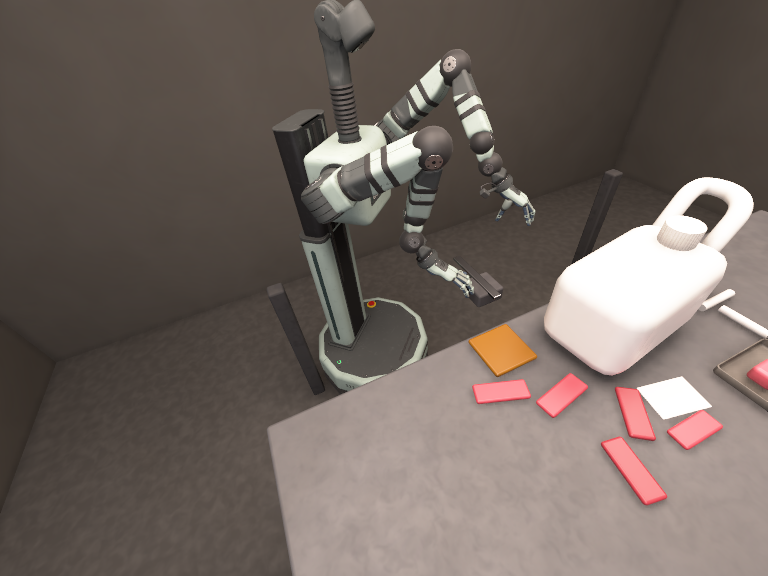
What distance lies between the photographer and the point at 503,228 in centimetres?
254.5

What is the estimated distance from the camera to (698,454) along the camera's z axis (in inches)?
26.73

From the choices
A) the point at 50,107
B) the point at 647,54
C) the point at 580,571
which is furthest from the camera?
the point at 647,54

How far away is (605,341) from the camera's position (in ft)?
2.419

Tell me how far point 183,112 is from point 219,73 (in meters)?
0.240

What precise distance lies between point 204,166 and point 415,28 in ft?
4.184

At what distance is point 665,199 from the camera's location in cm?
261.9

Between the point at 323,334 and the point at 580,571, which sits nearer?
the point at 580,571

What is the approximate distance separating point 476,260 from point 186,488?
2002mm

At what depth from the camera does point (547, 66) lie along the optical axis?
2.127 metres

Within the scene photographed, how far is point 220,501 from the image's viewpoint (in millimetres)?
1357

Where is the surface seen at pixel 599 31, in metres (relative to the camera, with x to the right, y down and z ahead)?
(1.368, -1.628, 2.127)

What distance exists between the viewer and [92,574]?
122.2 centimetres

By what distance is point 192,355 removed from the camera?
1929 mm

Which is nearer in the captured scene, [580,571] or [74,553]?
[580,571]

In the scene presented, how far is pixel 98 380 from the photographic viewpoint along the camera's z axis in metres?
1.863

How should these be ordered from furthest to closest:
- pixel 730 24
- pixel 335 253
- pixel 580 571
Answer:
pixel 730 24 > pixel 335 253 > pixel 580 571

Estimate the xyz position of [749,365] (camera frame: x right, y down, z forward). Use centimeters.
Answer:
(87.6, 18.6, 80.3)

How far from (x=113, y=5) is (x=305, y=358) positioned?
1.530 m

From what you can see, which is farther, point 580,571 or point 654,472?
point 654,472

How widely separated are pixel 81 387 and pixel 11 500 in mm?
546

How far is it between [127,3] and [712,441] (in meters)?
2.225

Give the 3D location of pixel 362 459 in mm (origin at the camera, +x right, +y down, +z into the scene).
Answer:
(-47, 376, 734)
